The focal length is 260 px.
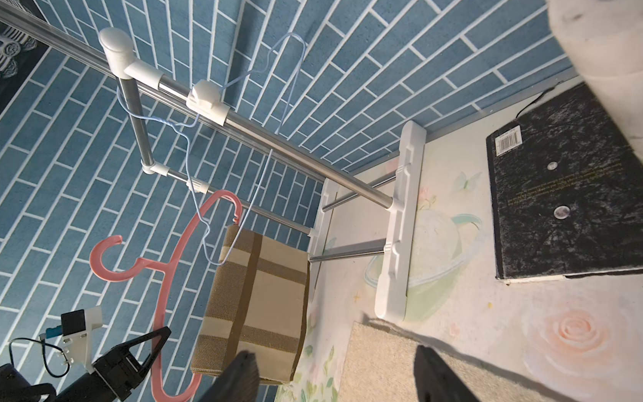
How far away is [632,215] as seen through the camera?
0.754ft

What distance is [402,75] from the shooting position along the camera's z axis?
18.32 inches

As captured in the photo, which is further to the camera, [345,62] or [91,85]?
[91,85]

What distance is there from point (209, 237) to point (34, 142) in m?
0.43

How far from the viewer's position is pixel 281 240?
84.5cm

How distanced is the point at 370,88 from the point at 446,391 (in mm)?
517

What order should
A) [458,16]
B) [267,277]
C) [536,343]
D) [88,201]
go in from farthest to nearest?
1. [88,201]
2. [267,277]
3. [458,16]
4. [536,343]

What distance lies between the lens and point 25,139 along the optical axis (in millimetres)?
625

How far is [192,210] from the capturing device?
2.485ft

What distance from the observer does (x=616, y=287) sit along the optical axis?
0.23 m

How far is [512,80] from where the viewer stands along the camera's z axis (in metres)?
0.41

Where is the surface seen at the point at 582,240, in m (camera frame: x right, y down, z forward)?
(0.268, 0.037, 0.255)

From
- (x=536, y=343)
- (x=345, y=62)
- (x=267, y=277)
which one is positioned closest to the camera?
(x=536, y=343)

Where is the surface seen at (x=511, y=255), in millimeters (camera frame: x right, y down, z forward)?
(233, 62, 307)

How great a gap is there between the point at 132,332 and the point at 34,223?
1.065 ft

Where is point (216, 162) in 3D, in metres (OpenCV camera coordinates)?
(-0.322, -0.108, 0.807)

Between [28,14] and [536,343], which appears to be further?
[28,14]

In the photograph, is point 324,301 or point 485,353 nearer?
point 485,353

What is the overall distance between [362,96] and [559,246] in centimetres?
40.4

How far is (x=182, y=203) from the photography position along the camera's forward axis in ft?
2.46

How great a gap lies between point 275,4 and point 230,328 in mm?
553

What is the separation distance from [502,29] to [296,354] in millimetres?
667

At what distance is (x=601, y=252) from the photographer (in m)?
0.24
